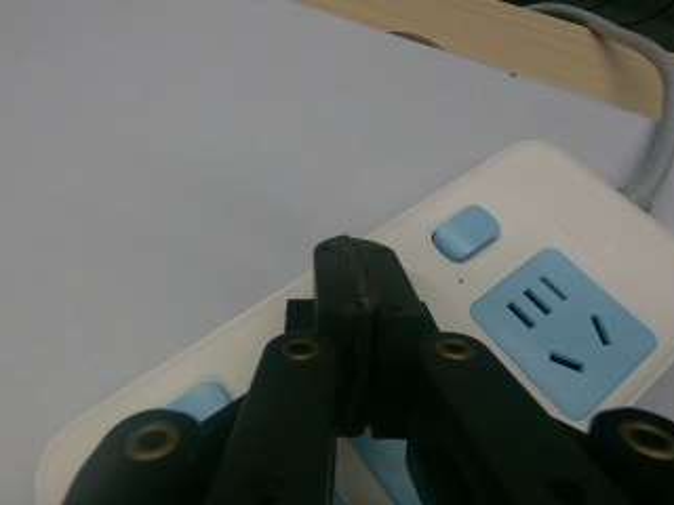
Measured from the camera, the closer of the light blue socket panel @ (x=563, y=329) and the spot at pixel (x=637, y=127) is the light blue socket panel @ (x=563, y=329).
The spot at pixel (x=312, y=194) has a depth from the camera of 168mm.
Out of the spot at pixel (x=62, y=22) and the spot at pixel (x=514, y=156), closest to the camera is the spot at pixel (x=514, y=156).
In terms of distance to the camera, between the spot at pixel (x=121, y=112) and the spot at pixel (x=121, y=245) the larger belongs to the spot at pixel (x=121, y=112).
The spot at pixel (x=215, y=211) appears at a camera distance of 161mm.
